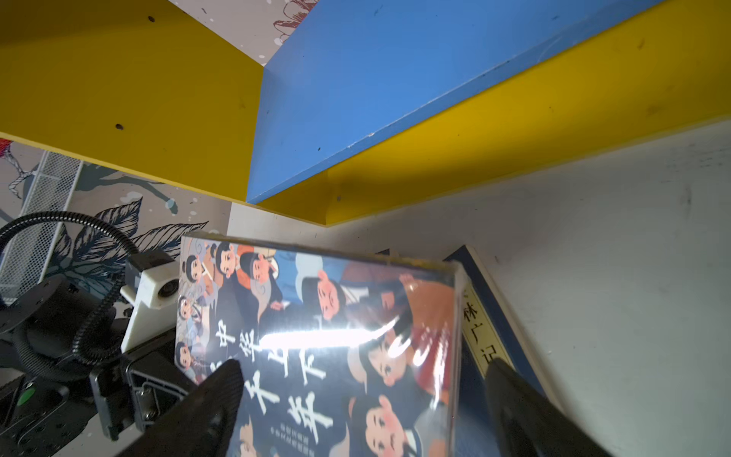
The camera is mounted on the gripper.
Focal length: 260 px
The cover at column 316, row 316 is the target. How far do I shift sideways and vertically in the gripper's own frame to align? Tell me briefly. Go 1.0 inches to the left and 1.0 inches down.
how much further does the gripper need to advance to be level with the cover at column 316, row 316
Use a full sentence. For the fingertips to be even with the cover at column 316, row 316, the arm must advance 2.0 inches.
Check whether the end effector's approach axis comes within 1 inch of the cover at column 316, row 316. no
